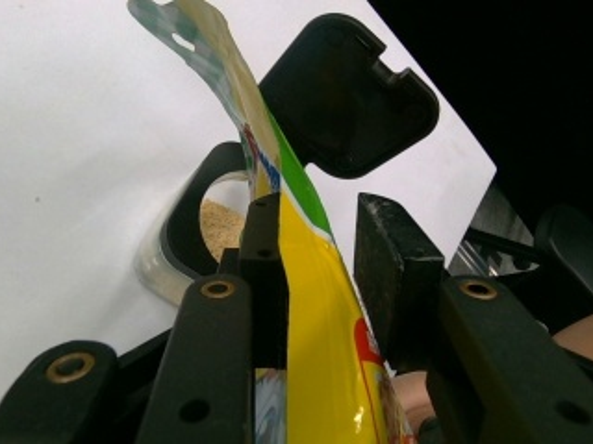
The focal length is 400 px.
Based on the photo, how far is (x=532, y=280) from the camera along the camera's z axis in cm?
40.5

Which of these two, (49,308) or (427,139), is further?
(427,139)

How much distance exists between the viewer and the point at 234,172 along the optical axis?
0.673ft

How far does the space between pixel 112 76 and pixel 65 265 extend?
0.131m

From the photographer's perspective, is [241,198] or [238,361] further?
[241,198]

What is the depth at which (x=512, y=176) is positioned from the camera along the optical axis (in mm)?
1220

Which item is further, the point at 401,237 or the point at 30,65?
the point at 30,65

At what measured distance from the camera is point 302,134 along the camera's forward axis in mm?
207

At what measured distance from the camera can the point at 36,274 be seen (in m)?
0.214

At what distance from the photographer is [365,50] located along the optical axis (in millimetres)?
164

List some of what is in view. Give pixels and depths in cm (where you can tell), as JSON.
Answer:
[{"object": "cup", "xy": [208, 226]}, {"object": "bag", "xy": [306, 278], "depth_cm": 8.1}, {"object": "lid", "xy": [347, 98], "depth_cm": 18.3}]

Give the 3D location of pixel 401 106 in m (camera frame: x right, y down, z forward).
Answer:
(0.046, -0.051, 0.177)

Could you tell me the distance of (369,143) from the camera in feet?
0.649

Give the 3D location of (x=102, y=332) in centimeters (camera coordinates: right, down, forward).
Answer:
(-11.1, 6.3, 22.4)

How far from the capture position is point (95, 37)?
266 mm

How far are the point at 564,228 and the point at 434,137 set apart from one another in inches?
5.87

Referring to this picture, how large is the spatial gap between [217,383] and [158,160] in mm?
240

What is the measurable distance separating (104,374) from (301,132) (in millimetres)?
168
